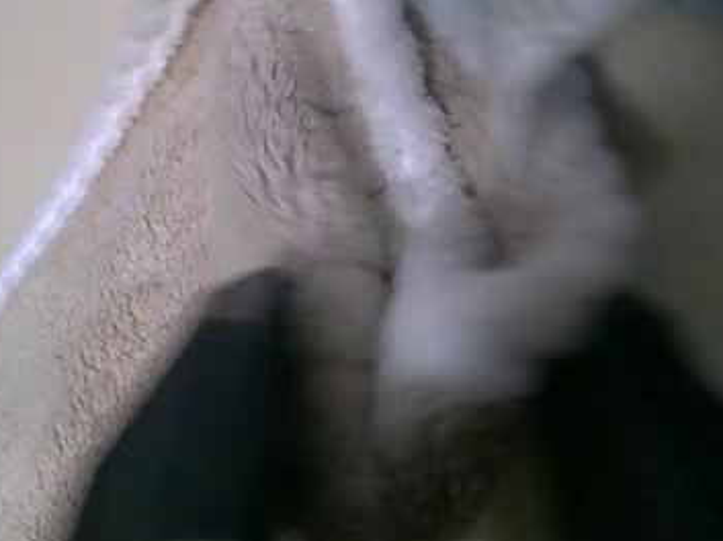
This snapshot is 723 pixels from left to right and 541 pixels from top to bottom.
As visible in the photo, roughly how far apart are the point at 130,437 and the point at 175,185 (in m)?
0.060

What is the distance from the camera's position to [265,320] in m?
0.074

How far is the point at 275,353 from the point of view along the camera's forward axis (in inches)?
2.74

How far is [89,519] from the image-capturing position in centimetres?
6.7

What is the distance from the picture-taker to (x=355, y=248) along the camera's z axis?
0.294 feet

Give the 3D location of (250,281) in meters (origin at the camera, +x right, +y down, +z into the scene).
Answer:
(-0.012, 0.001, 0.085)

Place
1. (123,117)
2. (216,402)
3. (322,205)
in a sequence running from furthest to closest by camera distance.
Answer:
(123,117) > (322,205) > (216,402)

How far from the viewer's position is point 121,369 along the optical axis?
0.408 feet

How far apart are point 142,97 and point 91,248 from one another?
0.089 ft

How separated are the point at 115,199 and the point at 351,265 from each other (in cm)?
6.1

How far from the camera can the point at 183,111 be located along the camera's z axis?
12.5cm

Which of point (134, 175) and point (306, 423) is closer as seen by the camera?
point (306, 423)

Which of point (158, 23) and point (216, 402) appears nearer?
point (216, 402)

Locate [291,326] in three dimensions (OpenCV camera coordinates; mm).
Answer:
(-7, 5, 77)

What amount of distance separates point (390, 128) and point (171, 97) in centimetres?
5.1

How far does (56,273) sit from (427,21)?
3.33 inches

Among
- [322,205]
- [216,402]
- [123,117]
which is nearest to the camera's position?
[216,402]

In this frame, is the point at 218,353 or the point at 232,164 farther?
the point at 232,164

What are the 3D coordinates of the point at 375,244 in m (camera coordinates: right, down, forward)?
(0.001, -0.003, 0.088)

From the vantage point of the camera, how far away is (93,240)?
134 mm

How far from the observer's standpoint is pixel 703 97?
83 mm

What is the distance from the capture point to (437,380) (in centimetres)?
7.2
